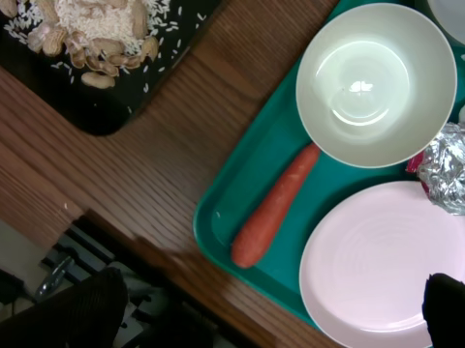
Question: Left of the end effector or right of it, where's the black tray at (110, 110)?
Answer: left

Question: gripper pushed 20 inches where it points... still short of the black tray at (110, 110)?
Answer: nope

